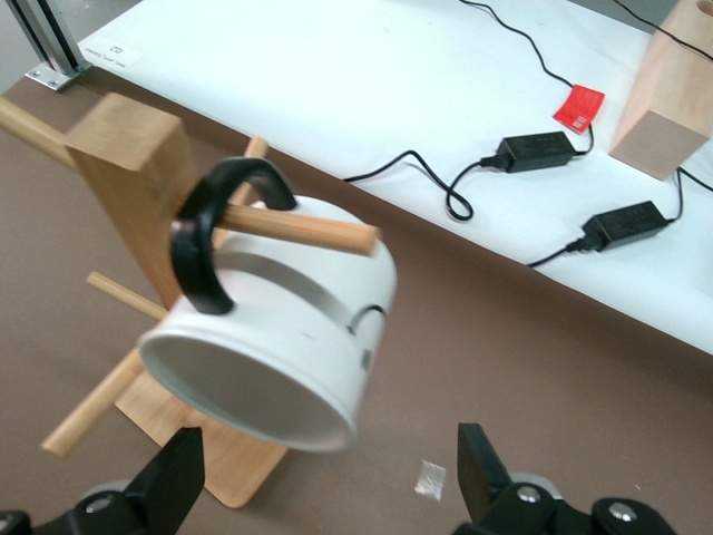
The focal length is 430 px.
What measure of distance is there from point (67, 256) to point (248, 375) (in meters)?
0.41

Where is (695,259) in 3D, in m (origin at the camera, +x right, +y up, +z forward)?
(0.476, 0.019, 0.607)

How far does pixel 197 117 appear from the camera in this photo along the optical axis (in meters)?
0.59

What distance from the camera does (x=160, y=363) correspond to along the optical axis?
7.14 inches

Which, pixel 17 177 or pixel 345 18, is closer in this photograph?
pixel 17 177

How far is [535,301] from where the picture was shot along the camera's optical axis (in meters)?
0.52

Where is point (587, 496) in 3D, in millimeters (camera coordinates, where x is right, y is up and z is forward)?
(226, -222, 424)

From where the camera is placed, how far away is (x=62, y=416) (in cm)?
38.9

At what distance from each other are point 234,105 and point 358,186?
22.3cm

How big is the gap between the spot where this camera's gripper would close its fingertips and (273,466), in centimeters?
25.8

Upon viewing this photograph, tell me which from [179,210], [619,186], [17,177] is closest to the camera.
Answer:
[179,210]

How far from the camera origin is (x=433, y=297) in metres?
0.51

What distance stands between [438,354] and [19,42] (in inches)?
28.27

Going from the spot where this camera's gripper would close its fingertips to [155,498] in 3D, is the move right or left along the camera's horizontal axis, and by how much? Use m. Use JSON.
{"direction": "left", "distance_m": 0.045}

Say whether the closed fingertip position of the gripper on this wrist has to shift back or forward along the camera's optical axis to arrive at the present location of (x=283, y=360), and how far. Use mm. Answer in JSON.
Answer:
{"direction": "back", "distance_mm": 19}

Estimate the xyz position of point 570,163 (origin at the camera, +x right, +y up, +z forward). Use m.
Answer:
(0.325, 0.168, 0.662)

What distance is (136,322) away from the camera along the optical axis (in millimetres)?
440

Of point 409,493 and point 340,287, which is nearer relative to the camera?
point 340,287

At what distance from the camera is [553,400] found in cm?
46.6

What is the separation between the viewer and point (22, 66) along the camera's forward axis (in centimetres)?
60.4

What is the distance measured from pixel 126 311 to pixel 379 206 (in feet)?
1.04

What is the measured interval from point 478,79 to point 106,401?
734mm

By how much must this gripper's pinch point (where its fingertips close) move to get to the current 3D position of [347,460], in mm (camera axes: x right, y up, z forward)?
(-2, -116, 243)

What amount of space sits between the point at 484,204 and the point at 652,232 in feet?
0.77

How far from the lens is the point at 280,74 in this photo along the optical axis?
665mm

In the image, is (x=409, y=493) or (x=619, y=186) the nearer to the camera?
(x=409, y=493)

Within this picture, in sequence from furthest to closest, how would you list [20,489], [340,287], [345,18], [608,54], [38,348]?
[608,54]
[345,18]
[38,348]
[20,489]
[340,287]
